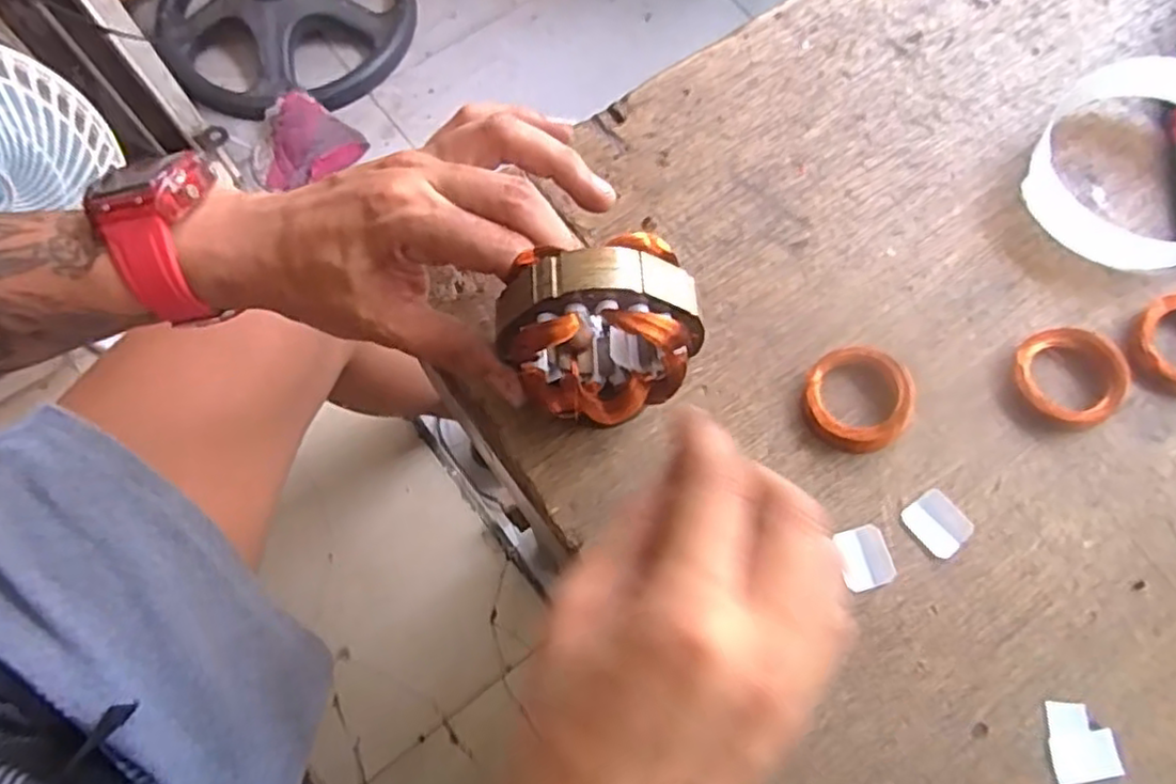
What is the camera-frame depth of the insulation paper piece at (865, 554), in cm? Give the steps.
Edges: (856, 527), (874, 589)
Actual size parallel to the image plane ≈ 2.6 cm
Size in pixels = √((874 − 856)² + (589 − 527)²) = 65 px
Focal length ≈ 720 px
Depth = focal length × actual size ÷ size in pixels = 720 × 2.6 ÷ 65 = 28.8 cm
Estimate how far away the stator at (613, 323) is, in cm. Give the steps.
Edges: (495, 325), (704, 325)
Actual size parallel to the image plane ≈ 7.7 cm
Size in pixels = 704 − 495 = 209 px
Depth = focal length × actual size ÷ size in pixels = 720 × 7.7 ÷ 209 = 26.5 cm
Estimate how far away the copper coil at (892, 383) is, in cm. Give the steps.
Edges: (801, 399), (915, 399)
Actual size parallel to the image plane ≈ 4.9 cm
Size in pixels = 915 − 801 = 114 px
Depth = focal length × actual size ÷ size in pixels = 720 × 4.9 ÷ 114 = 30.9 cm
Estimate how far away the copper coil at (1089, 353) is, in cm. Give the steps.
Edges: (1010, 375), (1131, 375)
Actual size parallel to the image plane ≈ 5.2 cm
Size in pixels = 1131 − 1010 = 121 px
Depth = focal length × actual size ÷ size in pixels = 720 × 5.2 ÷ 121 = 30.9 cm
